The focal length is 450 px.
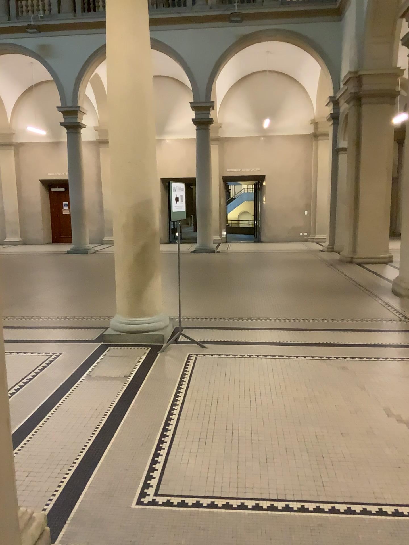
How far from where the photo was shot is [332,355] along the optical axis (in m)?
4.59

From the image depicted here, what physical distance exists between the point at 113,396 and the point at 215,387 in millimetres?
864

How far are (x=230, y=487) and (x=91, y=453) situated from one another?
933 millimetres

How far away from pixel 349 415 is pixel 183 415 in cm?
123

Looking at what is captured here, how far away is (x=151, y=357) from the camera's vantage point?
4656mm

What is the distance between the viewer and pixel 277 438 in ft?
9.94

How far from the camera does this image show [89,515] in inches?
91.0

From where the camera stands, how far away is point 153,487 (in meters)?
2.52

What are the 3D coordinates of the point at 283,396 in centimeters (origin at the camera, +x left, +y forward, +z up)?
(-65, 369, -106)

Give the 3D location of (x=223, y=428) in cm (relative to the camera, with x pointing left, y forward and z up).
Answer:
(-14, 319, -114)

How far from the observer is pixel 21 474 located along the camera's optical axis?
2641 mm

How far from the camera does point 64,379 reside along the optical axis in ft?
13.4

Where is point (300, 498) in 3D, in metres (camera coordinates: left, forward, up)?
(-0.52, 2.41, -1.24)

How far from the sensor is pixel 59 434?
3113 mm

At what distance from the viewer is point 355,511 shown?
2314mm
